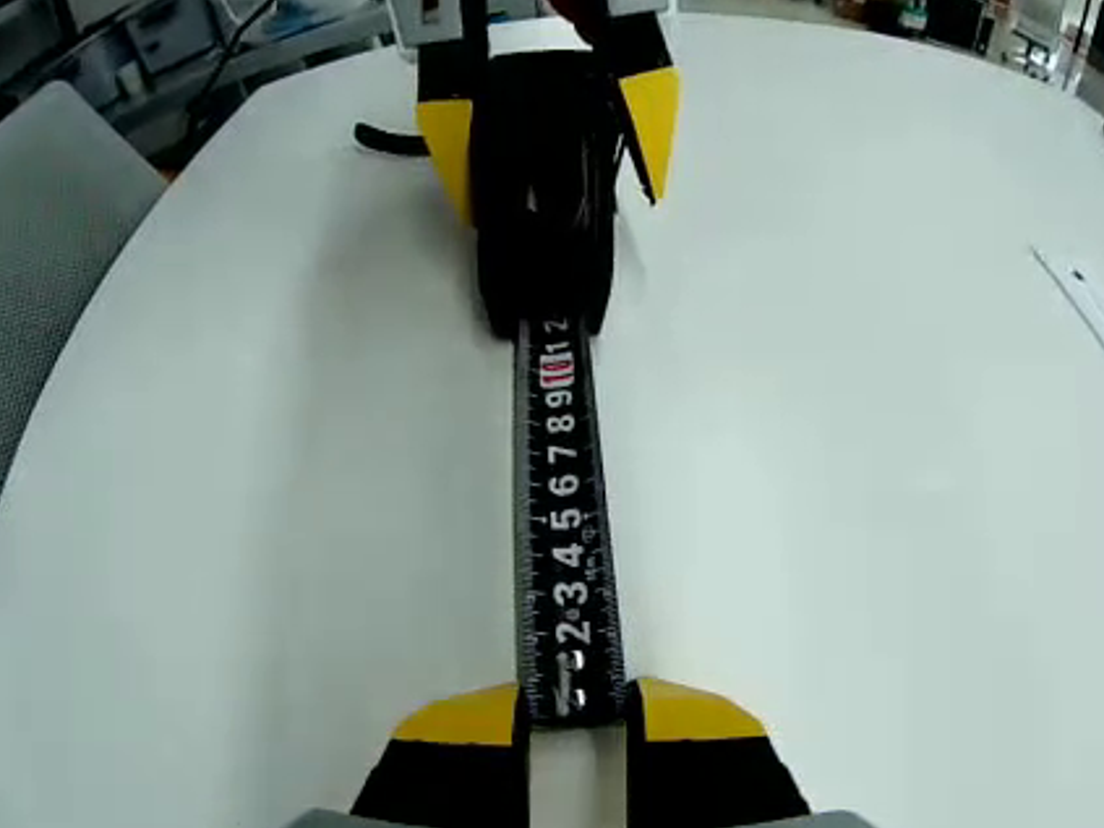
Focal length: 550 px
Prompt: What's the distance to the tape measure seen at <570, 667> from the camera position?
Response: 0.115 meters

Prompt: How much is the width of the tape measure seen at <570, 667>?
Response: 0.023 meters

